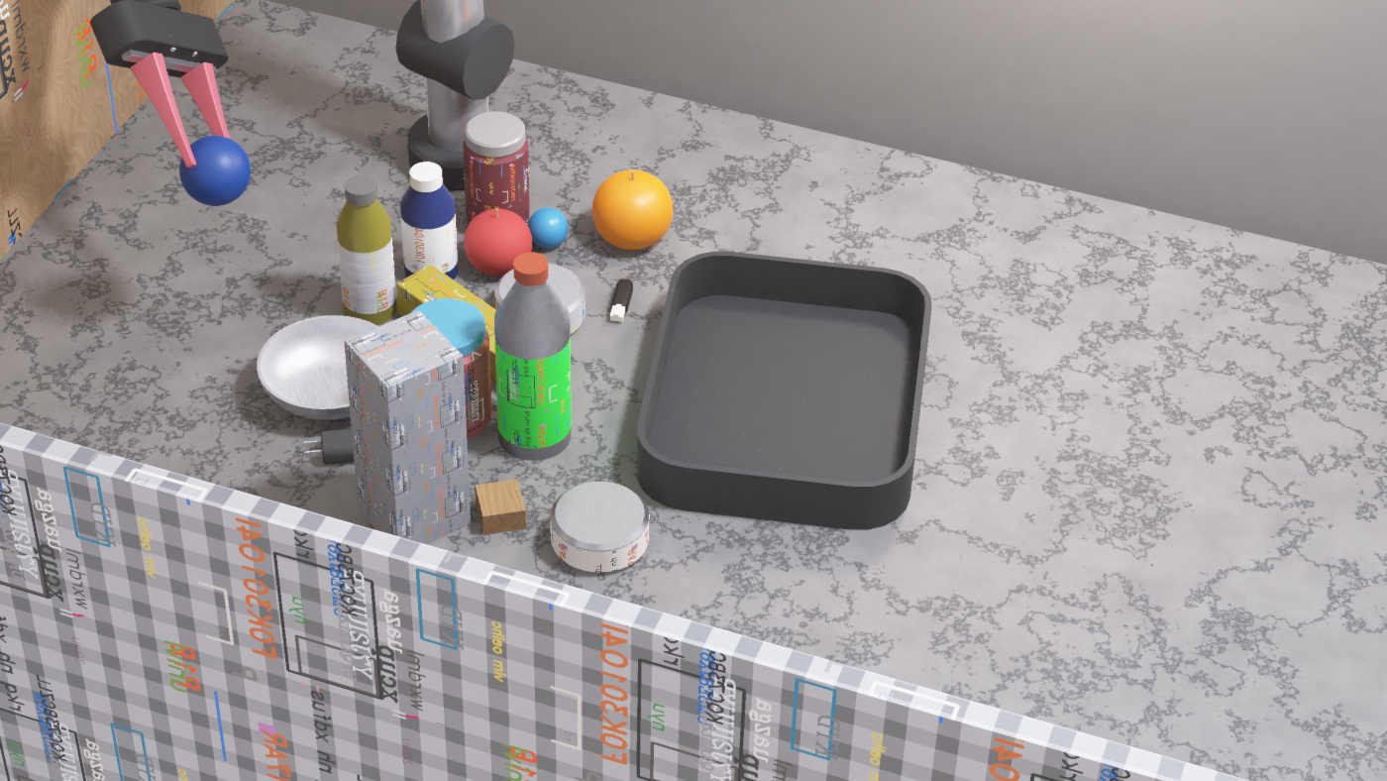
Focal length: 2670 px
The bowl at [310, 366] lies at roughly 2.47m from the camera.
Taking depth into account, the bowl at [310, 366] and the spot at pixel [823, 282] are 0.49m apart.
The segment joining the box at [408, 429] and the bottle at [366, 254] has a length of 0.31m.
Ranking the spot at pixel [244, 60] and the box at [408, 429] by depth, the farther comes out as the spot at pixel [244, 60].
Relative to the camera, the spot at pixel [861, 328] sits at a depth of 2.54m.
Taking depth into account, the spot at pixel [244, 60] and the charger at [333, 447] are 0.64m apart.
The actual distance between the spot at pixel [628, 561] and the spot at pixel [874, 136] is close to 0.73m.
